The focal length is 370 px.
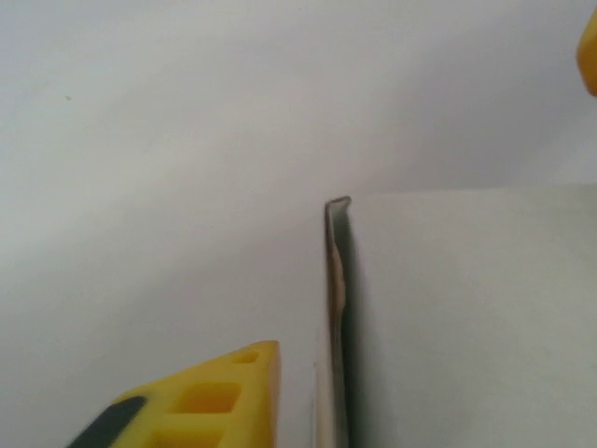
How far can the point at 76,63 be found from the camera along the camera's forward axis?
0.838 feet

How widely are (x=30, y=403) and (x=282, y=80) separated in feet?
0.70

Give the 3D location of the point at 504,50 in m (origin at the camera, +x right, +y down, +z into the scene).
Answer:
(0.149, -0.123, 0.258)

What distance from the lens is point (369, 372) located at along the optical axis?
70 mm

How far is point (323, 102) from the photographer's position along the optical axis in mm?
229

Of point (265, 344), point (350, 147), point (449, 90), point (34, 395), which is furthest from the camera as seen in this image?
point (449, 90)

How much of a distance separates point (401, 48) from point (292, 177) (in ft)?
0.48

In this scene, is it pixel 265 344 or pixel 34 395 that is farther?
pixel 34 395

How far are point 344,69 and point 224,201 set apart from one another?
0.13m

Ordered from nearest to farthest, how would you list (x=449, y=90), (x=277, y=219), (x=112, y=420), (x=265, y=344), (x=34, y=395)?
(x=112, y=420) < (x=265, y=344) < (x=34, y=395) < (x=277, y=219) < (x=449, y=90)

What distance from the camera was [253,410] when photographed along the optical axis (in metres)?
0.06

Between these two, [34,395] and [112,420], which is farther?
[34,395]

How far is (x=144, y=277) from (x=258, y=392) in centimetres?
11.1

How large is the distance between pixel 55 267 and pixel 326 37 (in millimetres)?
233

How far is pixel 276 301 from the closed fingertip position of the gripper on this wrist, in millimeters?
63

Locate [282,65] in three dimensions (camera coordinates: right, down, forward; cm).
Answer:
(-0.9, -10.9, 25.1)

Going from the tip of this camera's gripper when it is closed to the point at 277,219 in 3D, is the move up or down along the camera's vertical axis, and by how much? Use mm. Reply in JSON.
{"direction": "up", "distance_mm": 37}

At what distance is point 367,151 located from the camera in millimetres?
204

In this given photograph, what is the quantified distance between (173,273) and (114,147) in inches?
3.71

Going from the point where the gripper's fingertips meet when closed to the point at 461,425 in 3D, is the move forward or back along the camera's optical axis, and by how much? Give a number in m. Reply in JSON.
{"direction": "back", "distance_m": 0.037}

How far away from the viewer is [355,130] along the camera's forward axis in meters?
0.21

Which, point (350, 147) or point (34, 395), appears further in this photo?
point (350, 147)

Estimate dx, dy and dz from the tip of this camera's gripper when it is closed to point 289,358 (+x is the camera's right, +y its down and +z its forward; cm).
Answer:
(-0.4, 1.8, 4.8)

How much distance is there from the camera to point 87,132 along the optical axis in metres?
0.21

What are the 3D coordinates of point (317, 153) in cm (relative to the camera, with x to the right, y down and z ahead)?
(1.2, -3.9, 20.3)

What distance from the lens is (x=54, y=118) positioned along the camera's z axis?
0.22 m

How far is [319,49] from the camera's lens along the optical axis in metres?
0.26
